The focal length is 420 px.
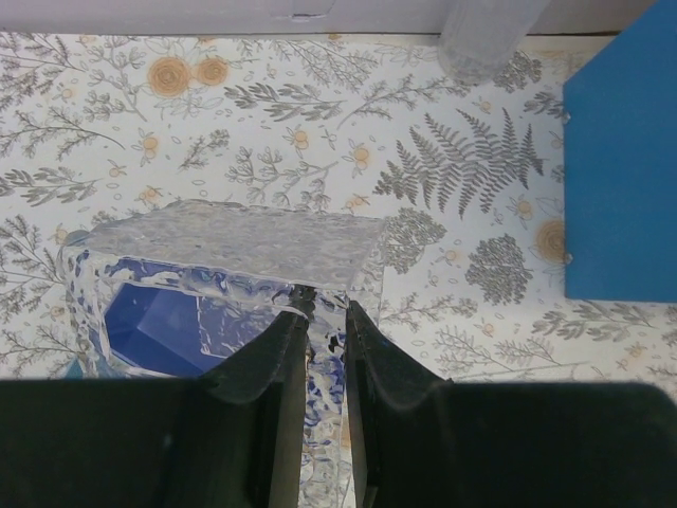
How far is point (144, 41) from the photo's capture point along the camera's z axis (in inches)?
15.30

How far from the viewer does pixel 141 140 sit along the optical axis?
38.1cm

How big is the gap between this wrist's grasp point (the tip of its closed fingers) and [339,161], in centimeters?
25.2

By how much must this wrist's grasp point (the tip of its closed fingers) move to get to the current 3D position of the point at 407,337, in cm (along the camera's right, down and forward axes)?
(7.0, 5.2, 21.7)

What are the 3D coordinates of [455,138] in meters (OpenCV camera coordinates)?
(0.115, -0.110, 0.379)

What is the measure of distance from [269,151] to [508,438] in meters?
0.372

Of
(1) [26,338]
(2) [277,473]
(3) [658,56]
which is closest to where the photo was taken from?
(2) [277,473]

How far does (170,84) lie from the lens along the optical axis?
1.263 feet

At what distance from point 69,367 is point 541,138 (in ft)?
1.523

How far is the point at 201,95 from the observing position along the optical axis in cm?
38.4

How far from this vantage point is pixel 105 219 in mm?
376

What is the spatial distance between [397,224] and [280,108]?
0.152 meters

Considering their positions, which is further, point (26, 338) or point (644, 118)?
point (26, 338)

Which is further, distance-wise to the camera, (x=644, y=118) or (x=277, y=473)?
(x=644, y=118)

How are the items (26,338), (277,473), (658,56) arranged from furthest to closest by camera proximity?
(26,338)
(658,56)
(277,473)

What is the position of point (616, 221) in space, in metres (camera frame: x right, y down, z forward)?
(0.212, -0.027, 0.304)

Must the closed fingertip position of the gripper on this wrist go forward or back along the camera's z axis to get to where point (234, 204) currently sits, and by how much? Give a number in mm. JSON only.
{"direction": "forward", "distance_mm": 225}

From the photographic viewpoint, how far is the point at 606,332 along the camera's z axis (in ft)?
1.198

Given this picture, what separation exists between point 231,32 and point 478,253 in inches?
12.36

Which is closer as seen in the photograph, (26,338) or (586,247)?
(586,247)

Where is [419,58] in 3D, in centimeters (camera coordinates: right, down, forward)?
(8.3, -18.6, 38.5)

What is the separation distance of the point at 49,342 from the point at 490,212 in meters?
0.413

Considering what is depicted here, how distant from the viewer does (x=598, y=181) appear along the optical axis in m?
0.326

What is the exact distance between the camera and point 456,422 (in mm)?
32

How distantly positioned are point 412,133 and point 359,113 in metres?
0.052

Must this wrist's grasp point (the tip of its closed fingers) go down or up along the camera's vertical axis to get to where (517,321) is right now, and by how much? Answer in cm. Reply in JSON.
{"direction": "down", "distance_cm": 3.8}

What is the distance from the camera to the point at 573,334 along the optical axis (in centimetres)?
36.5
